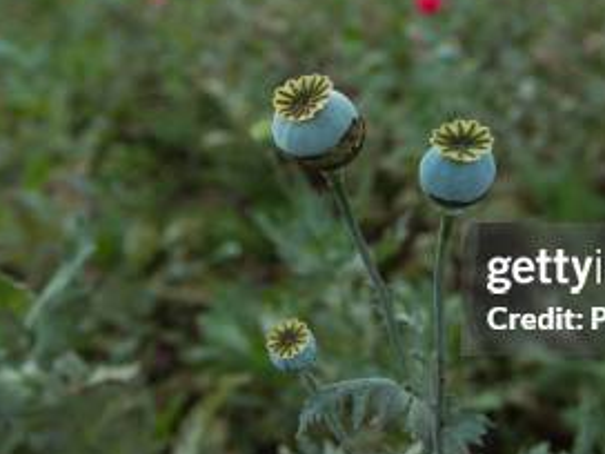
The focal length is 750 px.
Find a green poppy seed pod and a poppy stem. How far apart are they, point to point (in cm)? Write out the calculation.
Green poppy seed pod: pixel (316, 123), depth ~ 32.1 cm
Poppy stem: pixel (441, 363), depth ~ 35.1 cm
Offset across the image ~ 12.6 cm
Depth offset = 35.1 - 32.1 = 3.0 cm
Distance = sqrt(offset across the image**2 + depth offset**2) = sqrt(12.6**2 + 3.0**2) = 13.0 cm
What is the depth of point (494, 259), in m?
0.492
